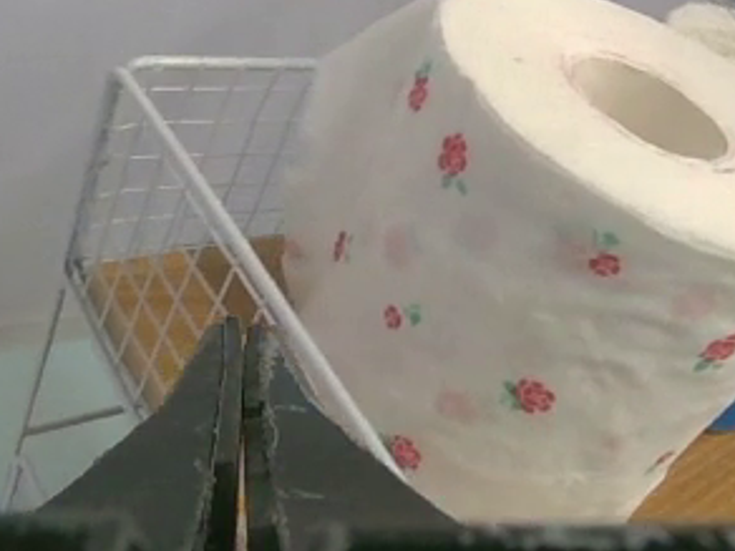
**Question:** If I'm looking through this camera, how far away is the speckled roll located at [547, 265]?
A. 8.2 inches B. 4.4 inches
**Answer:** A. 8.2 inches

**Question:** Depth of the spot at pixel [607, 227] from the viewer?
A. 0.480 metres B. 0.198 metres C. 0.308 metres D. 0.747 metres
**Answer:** B. 0.198 metres

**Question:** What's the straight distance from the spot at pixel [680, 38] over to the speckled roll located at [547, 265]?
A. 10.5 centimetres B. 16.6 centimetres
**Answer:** A. 10.5 centimetres

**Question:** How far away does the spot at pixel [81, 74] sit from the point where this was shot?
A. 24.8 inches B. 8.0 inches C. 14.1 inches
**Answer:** A. 24.8 inches

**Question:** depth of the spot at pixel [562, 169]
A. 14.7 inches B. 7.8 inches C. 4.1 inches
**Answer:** B. 7.8 inches

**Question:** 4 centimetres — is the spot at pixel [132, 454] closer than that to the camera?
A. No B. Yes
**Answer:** A. No

